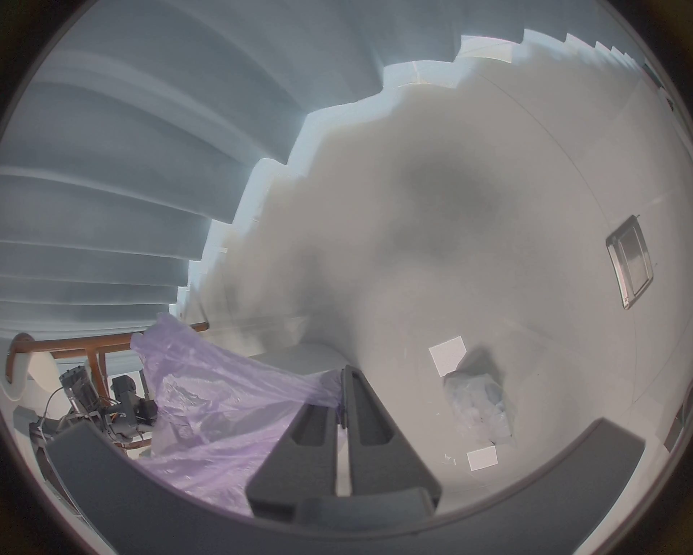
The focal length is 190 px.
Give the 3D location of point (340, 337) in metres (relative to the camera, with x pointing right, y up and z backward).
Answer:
(-0.008, -0.100, -0.305)

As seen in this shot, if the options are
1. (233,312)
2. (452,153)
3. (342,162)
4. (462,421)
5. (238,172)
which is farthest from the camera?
(233,312)

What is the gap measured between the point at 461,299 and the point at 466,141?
234 millimetres

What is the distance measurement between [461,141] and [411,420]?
0.437 m

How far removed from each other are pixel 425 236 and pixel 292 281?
248 mm

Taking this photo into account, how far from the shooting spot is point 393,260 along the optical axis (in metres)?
0.268

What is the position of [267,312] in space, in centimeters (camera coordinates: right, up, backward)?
(-17.1, -7.5, -38.6)

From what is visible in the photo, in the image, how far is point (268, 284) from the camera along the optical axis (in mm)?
386

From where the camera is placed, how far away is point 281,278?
1.210 ft

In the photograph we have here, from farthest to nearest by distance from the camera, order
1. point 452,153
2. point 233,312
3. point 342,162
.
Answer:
point 233,312
point 342,162
point 452,153

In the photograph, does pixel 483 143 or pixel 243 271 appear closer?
pixel 483 143

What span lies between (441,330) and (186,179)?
535 millimetres

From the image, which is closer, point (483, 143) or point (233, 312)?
point (483, 143)

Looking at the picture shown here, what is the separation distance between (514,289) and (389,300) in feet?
0.569

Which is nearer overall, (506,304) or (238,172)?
(506,304)

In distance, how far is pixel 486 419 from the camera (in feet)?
0.466

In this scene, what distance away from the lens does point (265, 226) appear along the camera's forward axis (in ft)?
1.308

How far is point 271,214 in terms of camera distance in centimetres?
39.1

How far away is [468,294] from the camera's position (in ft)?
0.718

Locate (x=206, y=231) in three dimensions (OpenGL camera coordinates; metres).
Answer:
(-0.421, 0.142, -0.477)

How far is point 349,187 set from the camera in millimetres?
303

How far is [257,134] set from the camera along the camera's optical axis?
0.871 feet

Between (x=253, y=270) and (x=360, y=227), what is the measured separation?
0.275 metres
